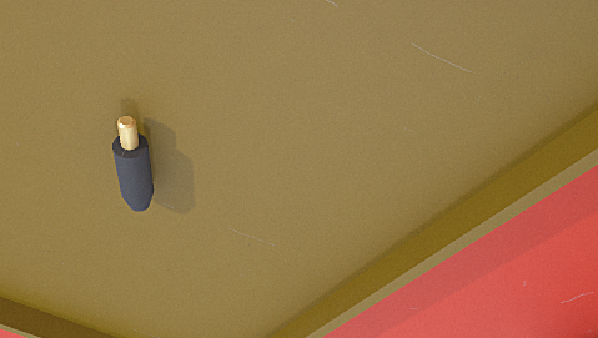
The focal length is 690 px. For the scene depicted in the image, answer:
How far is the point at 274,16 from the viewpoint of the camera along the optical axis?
18.1cm

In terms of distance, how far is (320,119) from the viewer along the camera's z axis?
207mm

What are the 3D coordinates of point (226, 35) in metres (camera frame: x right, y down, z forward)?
(-0.019, -0.035, 0.187)

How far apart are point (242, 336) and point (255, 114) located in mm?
146

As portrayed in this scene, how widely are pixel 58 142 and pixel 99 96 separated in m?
0.03

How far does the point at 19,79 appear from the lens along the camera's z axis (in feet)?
0.68

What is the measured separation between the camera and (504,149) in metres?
0.21

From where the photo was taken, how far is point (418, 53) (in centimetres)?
18.5

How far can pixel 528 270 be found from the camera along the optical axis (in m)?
0.26

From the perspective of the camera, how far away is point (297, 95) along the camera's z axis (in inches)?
7.89

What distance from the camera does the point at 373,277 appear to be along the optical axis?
258 mm

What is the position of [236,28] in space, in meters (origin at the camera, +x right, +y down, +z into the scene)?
(-0.017, -0.037, 0.185)
